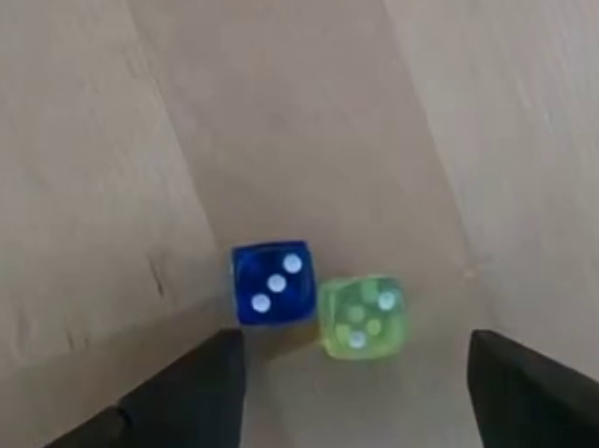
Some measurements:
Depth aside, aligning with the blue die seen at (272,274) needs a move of 2 centimetres left and 2 centimetres up.
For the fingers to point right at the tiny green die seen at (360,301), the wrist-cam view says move up.
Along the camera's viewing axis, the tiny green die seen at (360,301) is 10 centimetres out.
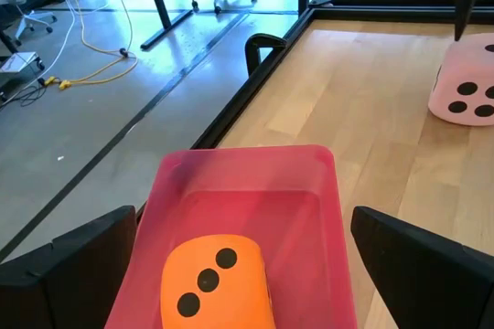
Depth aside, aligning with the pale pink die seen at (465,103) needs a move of 30 centimetres right and 1 centimetre up.
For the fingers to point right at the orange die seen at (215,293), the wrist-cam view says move down.
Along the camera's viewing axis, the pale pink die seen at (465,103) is 36 centimetres out.
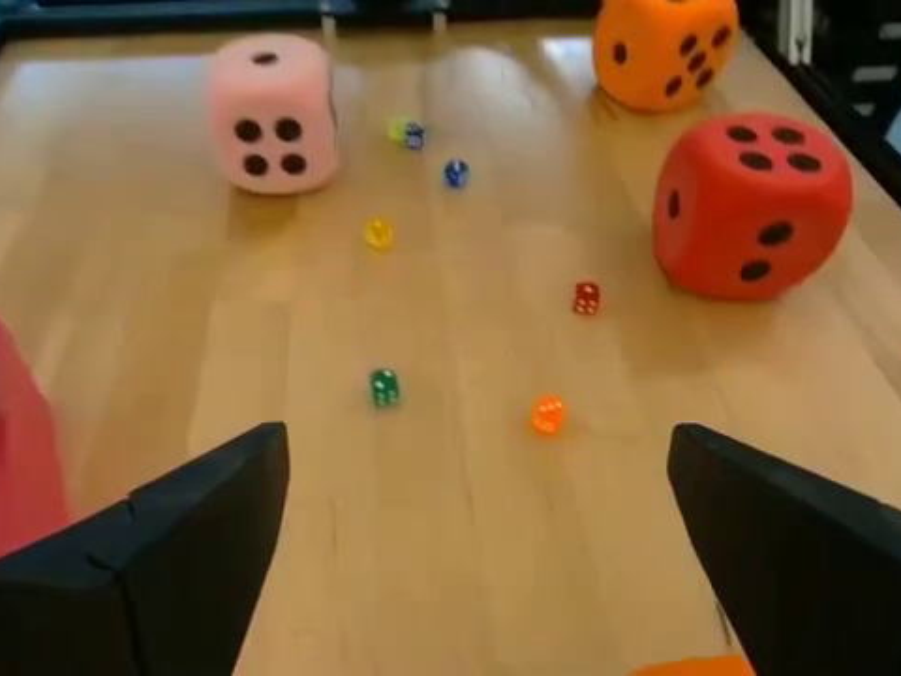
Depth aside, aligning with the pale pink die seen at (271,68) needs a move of 11 centimetres left and 9 centimetres up.
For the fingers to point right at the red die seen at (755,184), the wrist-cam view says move up.
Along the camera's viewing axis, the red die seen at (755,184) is 34 centimetres out.
